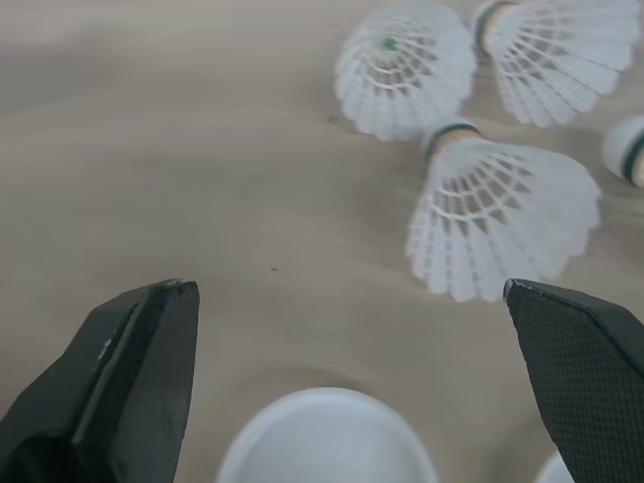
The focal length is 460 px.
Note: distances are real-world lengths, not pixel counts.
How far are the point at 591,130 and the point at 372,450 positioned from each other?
0.171 meters

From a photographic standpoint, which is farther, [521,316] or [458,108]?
[458,108]

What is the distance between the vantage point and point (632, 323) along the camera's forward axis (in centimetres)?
7.2

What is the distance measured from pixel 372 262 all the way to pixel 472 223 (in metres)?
0.041

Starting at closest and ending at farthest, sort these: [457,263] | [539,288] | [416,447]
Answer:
1. [539,288]
2. [416,447]
3. [457,263]

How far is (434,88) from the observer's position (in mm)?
214

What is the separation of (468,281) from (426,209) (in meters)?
0.033

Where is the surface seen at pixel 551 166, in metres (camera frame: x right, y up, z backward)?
(0.084, 0.027, -0.169)

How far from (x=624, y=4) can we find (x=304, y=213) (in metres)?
0.173

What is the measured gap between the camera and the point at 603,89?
205mm

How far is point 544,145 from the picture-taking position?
0.680 feet

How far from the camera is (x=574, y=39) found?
0.694ft

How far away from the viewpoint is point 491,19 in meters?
0.231

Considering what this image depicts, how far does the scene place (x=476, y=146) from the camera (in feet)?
0.588

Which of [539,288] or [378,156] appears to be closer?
[539,288]

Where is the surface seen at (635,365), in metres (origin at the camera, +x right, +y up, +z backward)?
(0.044, -0.017, -0.064)

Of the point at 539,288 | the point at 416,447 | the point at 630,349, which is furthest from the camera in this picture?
the point at 416,447

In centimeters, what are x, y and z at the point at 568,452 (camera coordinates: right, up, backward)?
(4.2, -3.6, -7.8)

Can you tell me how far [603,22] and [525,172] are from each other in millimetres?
99

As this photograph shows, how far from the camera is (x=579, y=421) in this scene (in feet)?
0.246

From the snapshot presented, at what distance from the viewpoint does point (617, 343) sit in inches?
2.67

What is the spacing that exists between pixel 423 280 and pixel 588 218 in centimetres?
6.1

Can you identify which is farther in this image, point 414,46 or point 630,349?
point 414,46
